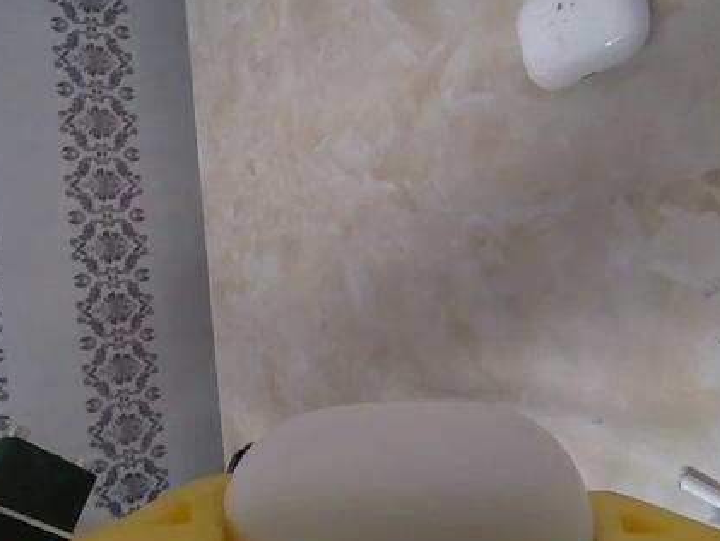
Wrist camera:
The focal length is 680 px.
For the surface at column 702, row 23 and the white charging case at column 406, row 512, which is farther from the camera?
surface at column 702, row 23

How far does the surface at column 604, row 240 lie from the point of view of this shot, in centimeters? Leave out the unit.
28.9

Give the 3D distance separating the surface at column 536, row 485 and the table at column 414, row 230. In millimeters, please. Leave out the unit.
322

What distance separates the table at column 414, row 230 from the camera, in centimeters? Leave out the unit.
39.7

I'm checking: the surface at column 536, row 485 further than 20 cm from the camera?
No

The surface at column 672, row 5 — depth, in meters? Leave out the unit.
0.254

